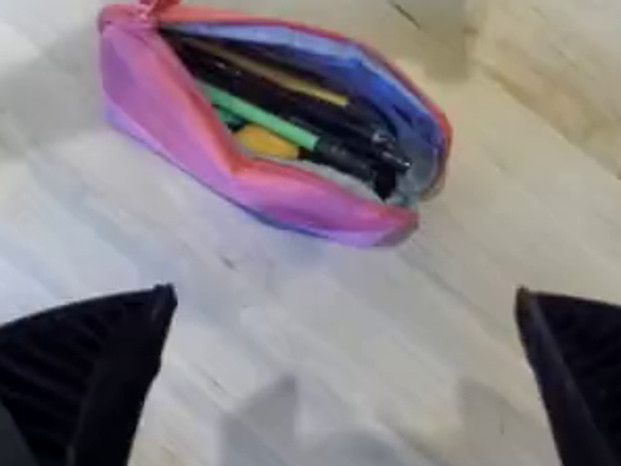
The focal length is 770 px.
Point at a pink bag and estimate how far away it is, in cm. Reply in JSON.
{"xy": [320, 203], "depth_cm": 42.3}
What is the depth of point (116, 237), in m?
0.492
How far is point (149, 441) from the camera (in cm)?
47.1
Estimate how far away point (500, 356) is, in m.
0.492
